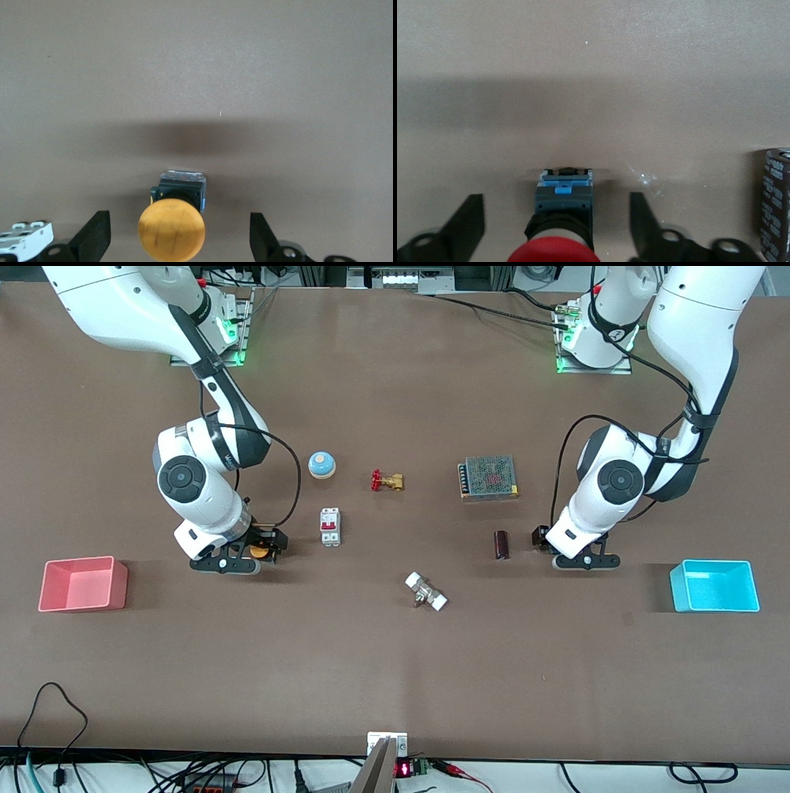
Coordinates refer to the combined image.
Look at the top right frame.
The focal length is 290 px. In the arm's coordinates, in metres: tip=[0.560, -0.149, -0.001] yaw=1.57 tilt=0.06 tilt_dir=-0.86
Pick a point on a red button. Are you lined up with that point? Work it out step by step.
Red button: at (559, 242)
Spot straight below the gripper: (561, 188)
Error right in the image ≈ 0.007 m
Error up in the image ≈ 0.013 m (measured parallel to the ground, though from here the point appears below the landing spot)
Image right, in the arm's axes = (cos(yaw), sin(yaw)) = (cos(1.57), sin(1.57)) = (0.001, 1.000)
Image up, in the arm's axes = (-sin(yaw), cos(yaw)) = (-1.000, 0.001)
Move = error right × image right + error up × image up = 0.007 × (0.001, 1.000) + 0.013 × (-1.000, 0.001) = (-0.013, 0.007) m
Target = tip + move = (0.560, -0.149) + (-0.013, 0.007) = (0.547, -0.142) m
Distance to move = √((-0.013)² + 0.007²) = 0.015 m
Lined up (within 0.02 m)? 0.015 < 0.02, so yes
